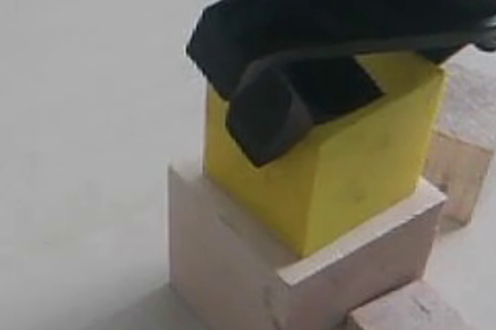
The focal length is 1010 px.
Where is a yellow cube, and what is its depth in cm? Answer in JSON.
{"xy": [358, 161], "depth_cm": 35.4}
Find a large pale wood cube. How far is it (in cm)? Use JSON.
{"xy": [275, 306], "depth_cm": 39.1}
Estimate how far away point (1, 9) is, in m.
0.622
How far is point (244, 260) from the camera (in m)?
0.396
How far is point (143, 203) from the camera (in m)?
0.514
